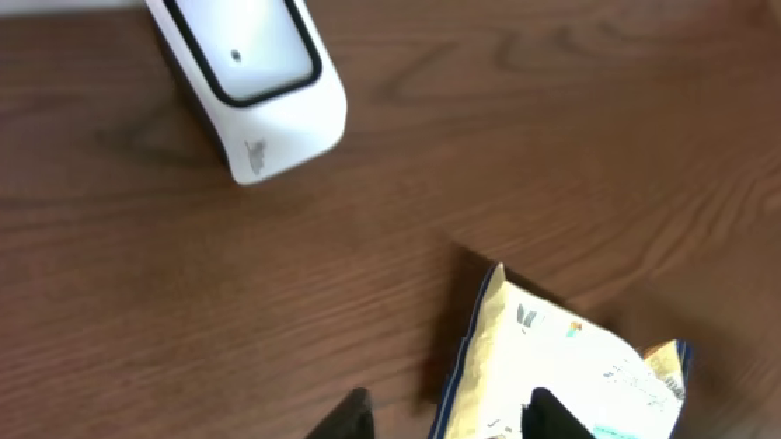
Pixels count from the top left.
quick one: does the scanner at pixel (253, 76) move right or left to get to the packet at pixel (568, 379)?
right
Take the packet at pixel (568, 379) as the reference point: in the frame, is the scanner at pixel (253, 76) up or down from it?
up
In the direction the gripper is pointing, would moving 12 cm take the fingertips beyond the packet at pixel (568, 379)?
no
